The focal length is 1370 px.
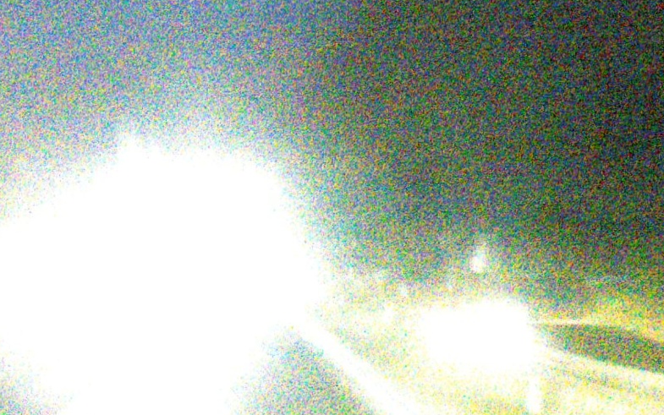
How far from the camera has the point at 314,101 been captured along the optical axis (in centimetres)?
6785

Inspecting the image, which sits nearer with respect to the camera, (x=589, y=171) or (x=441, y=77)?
(x=589, y=171)

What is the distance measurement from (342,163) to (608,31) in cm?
4318

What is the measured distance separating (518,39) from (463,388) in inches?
713

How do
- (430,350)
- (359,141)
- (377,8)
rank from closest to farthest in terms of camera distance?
(430,350)
(377,8)
(359,141)

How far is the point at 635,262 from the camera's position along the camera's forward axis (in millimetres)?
17698

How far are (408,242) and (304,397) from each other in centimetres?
1059

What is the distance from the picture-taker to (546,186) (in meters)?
26.5

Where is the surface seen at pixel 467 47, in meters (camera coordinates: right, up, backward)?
(3.82, 4.29, -39.01)

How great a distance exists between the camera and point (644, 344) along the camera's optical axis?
14728 mm

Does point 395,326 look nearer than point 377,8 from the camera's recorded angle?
Yes

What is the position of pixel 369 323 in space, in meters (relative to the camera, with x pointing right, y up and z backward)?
(0.78, -2.31, -28.51)

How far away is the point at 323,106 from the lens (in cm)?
6818

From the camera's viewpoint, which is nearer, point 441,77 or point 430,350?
point 430,350

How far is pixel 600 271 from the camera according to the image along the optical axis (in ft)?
57.8

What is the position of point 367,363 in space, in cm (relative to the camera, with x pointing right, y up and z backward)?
(51, -215, -1975)

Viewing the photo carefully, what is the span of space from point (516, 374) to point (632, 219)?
3.61 meters

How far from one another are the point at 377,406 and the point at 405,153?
39087 mm

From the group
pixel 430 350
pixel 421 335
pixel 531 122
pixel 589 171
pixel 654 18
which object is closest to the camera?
pixel 430 350

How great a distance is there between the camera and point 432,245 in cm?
2321

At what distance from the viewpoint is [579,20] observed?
1133 inches

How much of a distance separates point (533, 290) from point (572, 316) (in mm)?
574

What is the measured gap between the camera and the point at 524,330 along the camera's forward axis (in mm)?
17492
